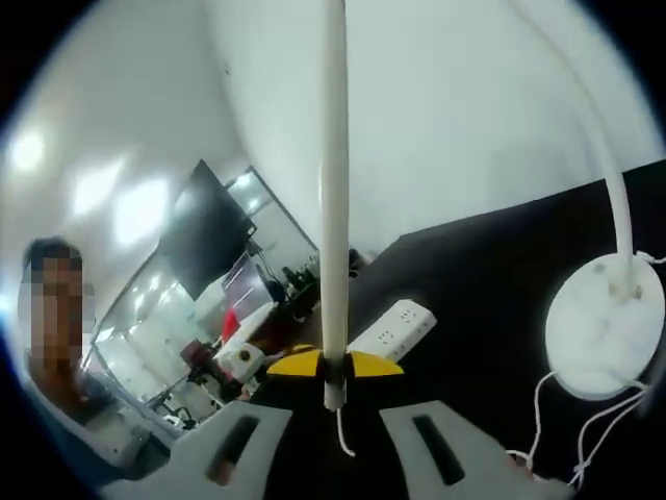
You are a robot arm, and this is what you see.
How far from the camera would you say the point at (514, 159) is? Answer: 36.4 centimeters
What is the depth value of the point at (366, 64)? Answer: 46.9 centimeters
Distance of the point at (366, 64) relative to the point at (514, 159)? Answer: 48.8 centimeters
